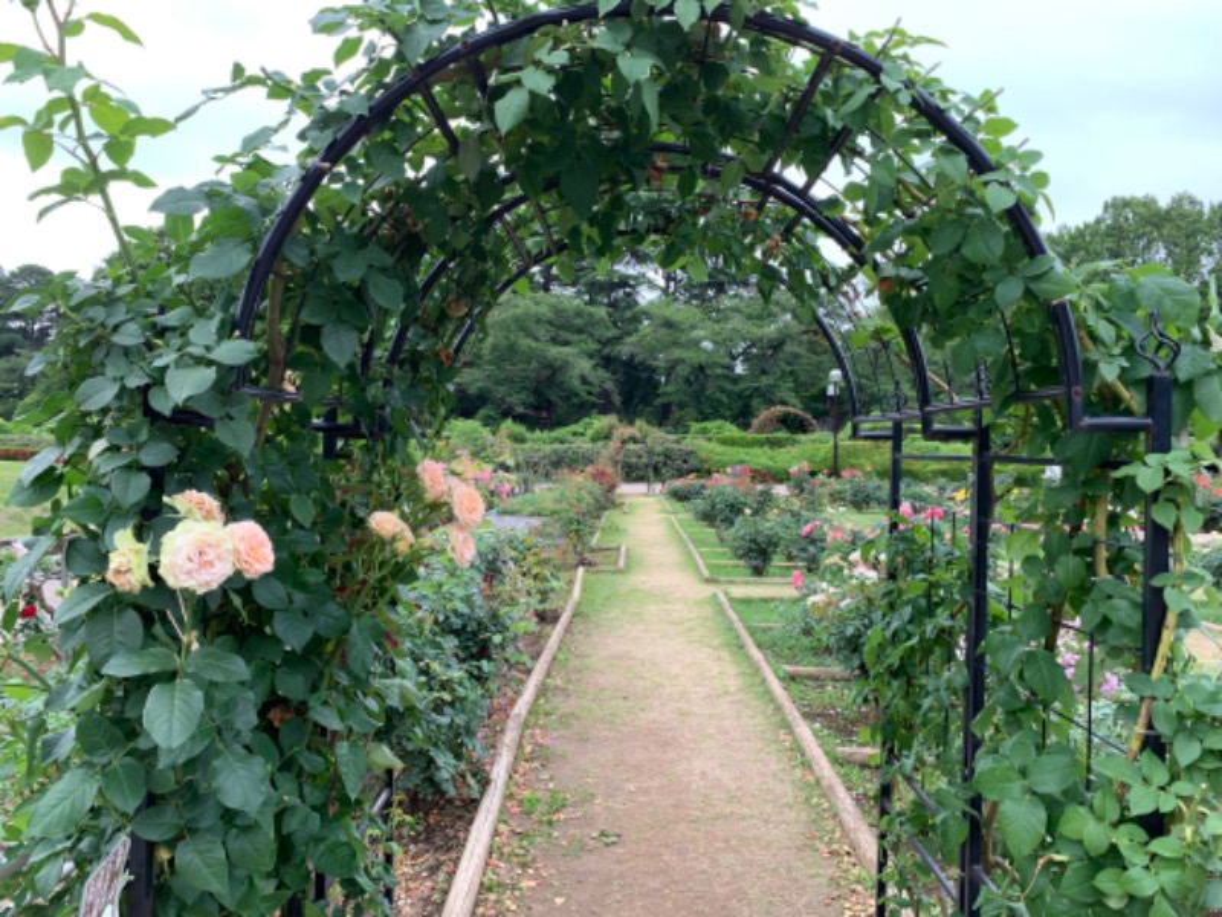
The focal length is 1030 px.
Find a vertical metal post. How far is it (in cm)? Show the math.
Pixel: (1157, 532)
Edge pixels: (1160, 367), (1160, 819)
Size in pixels = 819 - 367 = 452 px
Real size ≈ 135.1 cm
Distance = focal length · real size / size in pixels = 1030 · 135.1 / 452 = 307.9 cm
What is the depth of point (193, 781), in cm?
309.9
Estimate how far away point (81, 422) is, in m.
3.13
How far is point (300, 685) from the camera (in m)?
3.21
